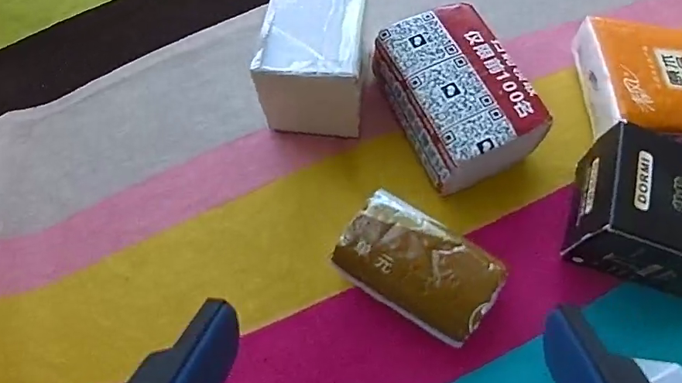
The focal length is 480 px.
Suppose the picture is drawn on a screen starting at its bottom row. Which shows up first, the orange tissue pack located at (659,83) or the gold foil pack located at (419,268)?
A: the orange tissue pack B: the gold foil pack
B
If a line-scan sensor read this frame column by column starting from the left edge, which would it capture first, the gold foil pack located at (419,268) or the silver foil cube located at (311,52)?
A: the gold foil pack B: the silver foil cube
B
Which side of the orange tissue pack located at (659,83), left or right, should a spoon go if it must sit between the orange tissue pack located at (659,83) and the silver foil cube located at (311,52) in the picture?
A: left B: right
A
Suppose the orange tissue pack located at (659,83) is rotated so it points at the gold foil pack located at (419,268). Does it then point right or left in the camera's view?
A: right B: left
B
